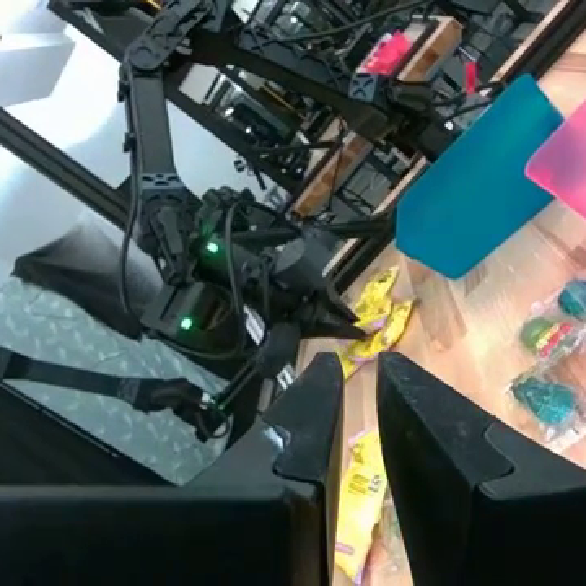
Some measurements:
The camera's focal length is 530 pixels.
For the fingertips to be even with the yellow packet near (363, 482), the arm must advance 9 inches.
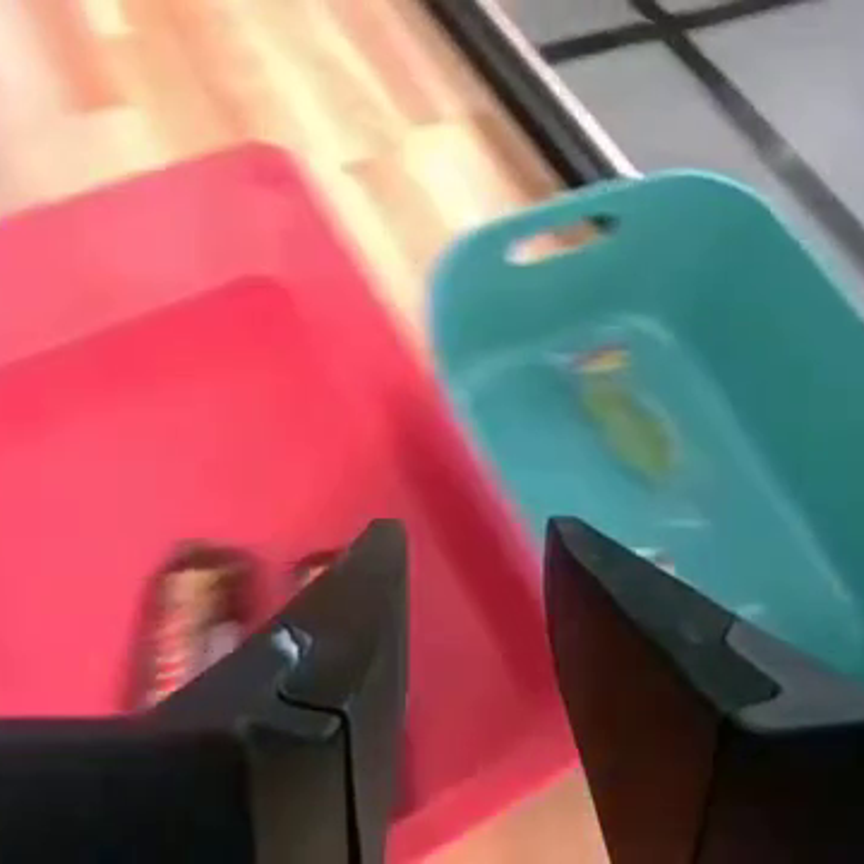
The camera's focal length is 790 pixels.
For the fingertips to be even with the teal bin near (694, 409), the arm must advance 9 inches.
